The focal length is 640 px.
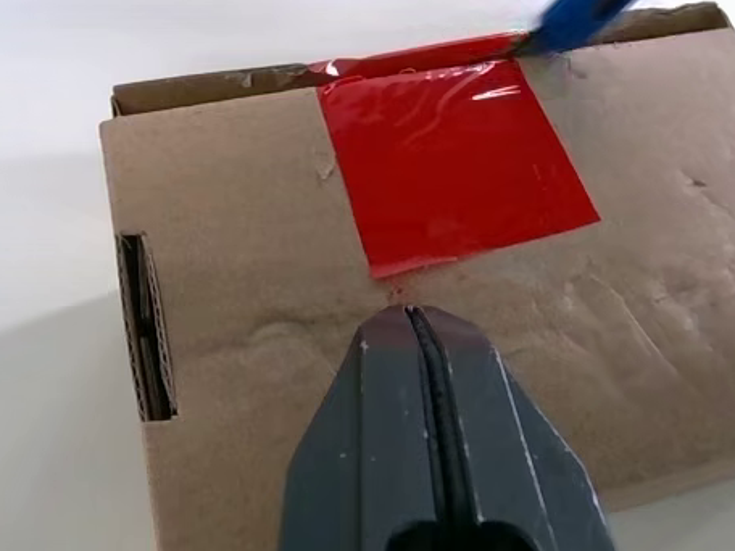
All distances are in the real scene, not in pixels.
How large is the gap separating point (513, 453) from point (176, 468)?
5.2 centimetres

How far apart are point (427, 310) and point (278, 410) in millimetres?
27

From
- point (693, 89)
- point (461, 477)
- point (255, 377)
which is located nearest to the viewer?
point (461, 477)

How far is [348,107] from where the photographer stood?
0.129m

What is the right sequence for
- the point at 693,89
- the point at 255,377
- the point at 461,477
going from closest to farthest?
the point at 461,477, the point at 255,377, the point at 693,89

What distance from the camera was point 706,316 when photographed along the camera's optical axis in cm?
11.1

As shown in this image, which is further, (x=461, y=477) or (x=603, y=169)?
(x=603, y=169)

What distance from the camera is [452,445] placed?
0.207 feet

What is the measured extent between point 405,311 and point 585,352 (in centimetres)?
3.4

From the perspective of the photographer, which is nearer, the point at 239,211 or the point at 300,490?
the point at 300,490

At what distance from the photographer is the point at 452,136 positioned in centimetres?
12.8

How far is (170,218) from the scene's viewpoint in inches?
4.42

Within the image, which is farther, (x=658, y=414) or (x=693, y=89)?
(x=693, y=89)

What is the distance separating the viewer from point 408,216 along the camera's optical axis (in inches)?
4.62

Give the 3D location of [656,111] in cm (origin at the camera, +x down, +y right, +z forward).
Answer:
(-3.5, 6.2, 13.6)

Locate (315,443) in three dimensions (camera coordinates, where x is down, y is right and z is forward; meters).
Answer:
(0.017, -0.005, 0.064)

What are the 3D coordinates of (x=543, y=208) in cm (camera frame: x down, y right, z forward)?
(-1.3, 3.4, 12.1)

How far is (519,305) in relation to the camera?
11.1cm

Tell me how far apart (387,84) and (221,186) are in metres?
0.042

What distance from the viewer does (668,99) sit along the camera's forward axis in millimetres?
138

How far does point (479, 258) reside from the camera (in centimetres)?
11.4

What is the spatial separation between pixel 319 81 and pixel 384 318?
65 millimetres
